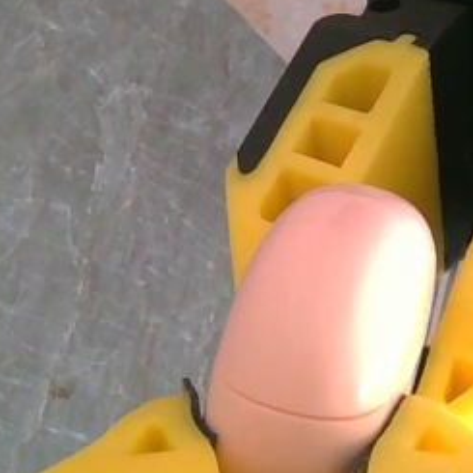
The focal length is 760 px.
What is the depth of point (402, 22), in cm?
14.2
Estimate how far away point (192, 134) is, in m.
0.534
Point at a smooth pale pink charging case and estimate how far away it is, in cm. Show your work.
Pixel: (321, 361)
Opposite edges: (221, 342), (400, 397)
Size in the image = sqrt((400 - 221)**2 + (397 - 342)**2) = 187 px
True size ~ 2.1 cm
Distance = focal length * true size / size in the image = 760 * 2.1 / 187 = 8.5 cm
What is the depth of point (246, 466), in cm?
8.3
